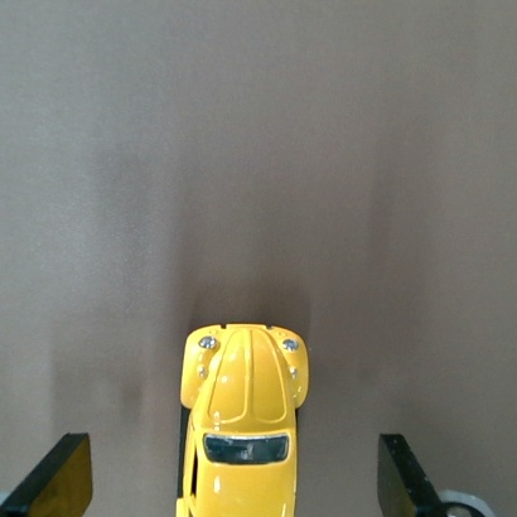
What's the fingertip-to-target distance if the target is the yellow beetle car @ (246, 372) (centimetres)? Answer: 2.4
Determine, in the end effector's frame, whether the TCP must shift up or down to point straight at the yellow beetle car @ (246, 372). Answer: up
